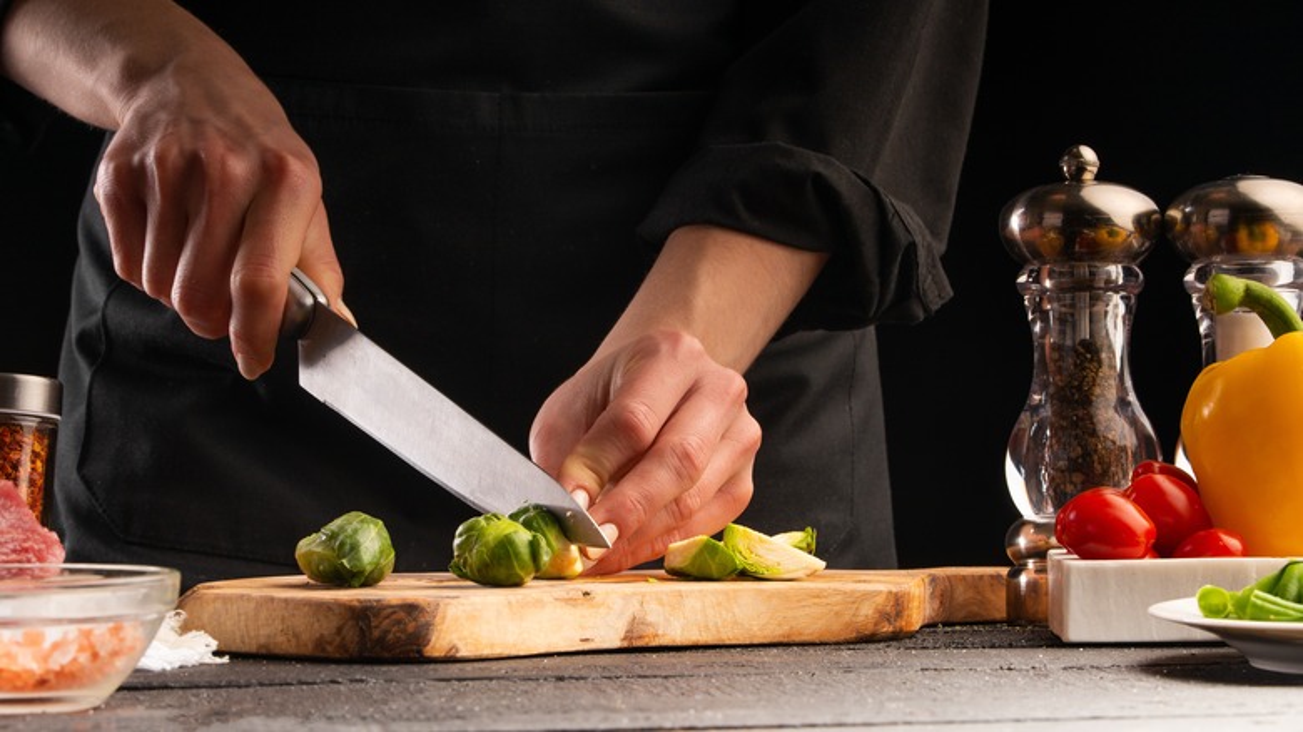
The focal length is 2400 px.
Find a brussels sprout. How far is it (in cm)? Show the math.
Pixel: (769, 555)
Edges: (724, 538), (819, 570)
Size in pixels = √((819 − 724)² + (570 − 538)²) = 100 px
True size ≈ 4.5 cm
Distance = focal length × true size / size in pixels = 2400 × 4.5 / 100 = 108.0 cm
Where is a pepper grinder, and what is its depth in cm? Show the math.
Pixel: (1074, 356)
Edges: (1044, 620), (1095, 156)
Size in pixels = √((1095 − 1044)² + (620 − 156)²) = 467 px
True size ≈ 21.2 cm
Distance = focal length × true size / size in pixels = 2400 × 21.2 / 467 = 109.0 cm
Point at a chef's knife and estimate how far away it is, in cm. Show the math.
Pixel: (418, 416)
Edges: (284, 316), (608, 547)
Size in pixels = √((608 − 284)² + (547 − 316)²) = 398 px
True size ≈ 17.6 cm
Distance = focal length × true size / size in pixels = 2400 × 17.6 / 398 = 106.1 cm
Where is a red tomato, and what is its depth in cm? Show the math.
Pixel: (1105, 527)
Edges: (1056, 517), (1155, 535)
Size in pixels = √((1155 − 1056)² + (535 − 517)²) = 101 px
True size ≈ 4.1 cm
Distance = focal length × true size / size in pixels = 2400 × 4.1 / 101 = 97.4 cm
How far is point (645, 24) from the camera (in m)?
1.336
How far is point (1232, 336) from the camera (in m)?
1.095
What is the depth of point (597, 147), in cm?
132.4
